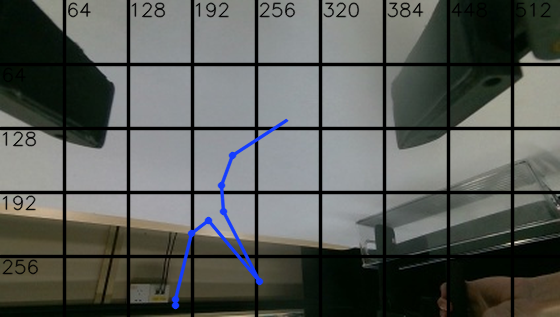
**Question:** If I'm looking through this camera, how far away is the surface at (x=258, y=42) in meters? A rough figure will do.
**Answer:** About 0.17 m

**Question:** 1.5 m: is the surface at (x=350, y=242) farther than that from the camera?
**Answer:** No

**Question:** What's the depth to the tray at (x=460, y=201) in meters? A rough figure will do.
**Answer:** About 0.37 m

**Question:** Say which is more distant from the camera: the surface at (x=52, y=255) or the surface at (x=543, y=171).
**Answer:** The surface at (x=52, y=255)

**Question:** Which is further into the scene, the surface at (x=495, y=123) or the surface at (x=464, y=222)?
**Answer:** The surface at (x=464, y=222)

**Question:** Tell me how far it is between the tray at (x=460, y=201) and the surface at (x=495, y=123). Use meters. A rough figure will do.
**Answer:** About 0.14 m

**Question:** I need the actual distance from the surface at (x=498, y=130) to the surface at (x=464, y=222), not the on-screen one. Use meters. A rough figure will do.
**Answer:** About 0.14 m

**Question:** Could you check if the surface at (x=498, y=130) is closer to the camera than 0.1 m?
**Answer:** No

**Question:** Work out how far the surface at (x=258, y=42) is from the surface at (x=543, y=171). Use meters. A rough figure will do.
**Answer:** About 0.41 m

